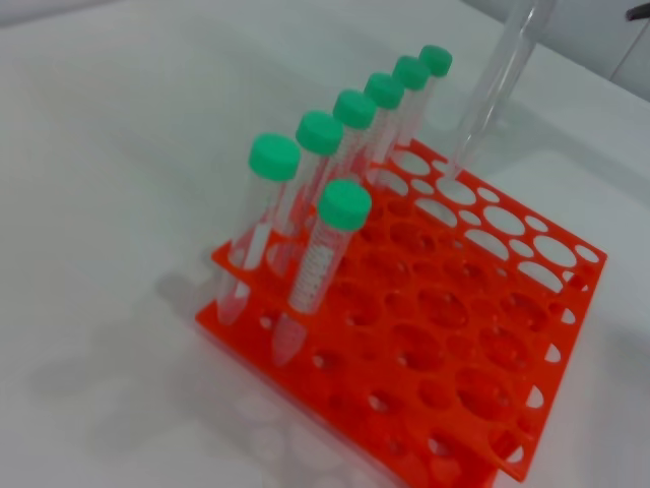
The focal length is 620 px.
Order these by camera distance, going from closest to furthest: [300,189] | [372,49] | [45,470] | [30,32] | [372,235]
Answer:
[45,470] < [300,189] < [372,235] < [30,32] < [372,49]

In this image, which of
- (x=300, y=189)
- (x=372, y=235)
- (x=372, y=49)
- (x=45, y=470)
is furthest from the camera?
(x=372, y=49)

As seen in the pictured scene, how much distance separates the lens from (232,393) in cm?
30.7

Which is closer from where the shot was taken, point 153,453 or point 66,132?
point 153,453

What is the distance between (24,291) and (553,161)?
1.616 ft

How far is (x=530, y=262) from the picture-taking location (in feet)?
1.449

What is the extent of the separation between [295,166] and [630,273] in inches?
14.24

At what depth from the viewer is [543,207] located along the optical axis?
53.8 cm

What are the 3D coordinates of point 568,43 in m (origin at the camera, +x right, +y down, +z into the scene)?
(0.345, -0.282, 0.861)

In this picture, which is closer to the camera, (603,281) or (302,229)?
(302,229)

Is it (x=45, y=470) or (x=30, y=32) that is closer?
(x=45, y=470)

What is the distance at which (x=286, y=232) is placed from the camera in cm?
31.7

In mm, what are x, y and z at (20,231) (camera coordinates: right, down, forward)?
(-161, -9, 339)

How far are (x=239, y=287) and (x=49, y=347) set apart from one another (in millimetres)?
93

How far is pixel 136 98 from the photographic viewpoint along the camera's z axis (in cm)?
46.2

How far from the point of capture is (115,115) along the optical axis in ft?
1.442

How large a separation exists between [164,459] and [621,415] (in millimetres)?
275

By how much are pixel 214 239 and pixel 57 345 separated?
11.6cm

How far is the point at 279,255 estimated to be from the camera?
31.8 cm

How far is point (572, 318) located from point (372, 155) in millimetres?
160

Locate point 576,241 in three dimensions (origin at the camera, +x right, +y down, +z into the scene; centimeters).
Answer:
(18.0, -0.4, 43.5)

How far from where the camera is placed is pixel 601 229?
0.543m

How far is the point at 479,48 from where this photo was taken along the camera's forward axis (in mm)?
773
